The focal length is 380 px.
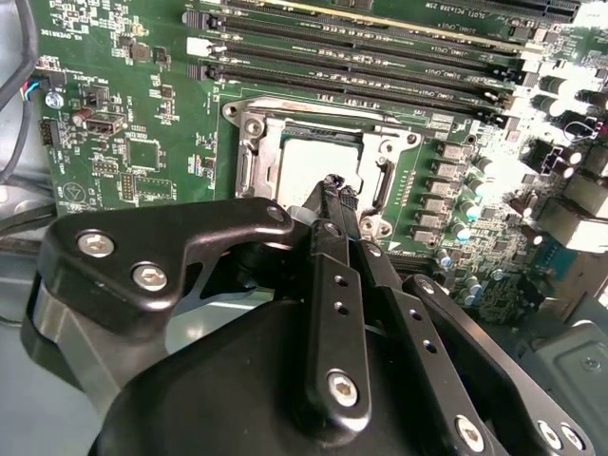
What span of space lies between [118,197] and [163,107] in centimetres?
6.0

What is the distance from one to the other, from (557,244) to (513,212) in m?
0.035

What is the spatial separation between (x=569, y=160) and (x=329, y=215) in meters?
0.143

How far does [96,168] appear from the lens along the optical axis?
0.203 metres

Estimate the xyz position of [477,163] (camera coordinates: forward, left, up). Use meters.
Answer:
(0.205, -0.096, 0.034)

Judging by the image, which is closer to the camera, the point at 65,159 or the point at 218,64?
the point at 218,64

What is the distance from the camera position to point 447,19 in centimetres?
17.1

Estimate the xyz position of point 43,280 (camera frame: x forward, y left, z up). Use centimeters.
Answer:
(7.0, 4.9, -1.0)

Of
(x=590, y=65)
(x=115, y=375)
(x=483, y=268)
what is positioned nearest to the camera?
(x=115, y=375)

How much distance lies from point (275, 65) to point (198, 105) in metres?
0.044

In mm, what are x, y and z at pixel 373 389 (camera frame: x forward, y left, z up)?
(74, -14, -33)

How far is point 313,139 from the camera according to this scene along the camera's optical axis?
0.627 feet

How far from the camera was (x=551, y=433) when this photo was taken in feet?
0.254

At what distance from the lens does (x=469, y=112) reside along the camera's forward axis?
187 millimetres

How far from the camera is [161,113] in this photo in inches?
7.46

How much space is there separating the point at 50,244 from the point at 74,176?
161 millimetres

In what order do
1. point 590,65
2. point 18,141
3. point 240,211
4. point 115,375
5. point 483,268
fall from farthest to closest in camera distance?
point 483,268 → point 590,65 → point 18,141 → point 240,211 → point 115,375

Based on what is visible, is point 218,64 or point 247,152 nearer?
point 218,64

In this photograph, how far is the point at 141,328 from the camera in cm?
6.8

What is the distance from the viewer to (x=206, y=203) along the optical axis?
10.1cm

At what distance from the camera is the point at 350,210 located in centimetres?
15.3

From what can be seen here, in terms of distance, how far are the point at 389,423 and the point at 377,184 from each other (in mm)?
149
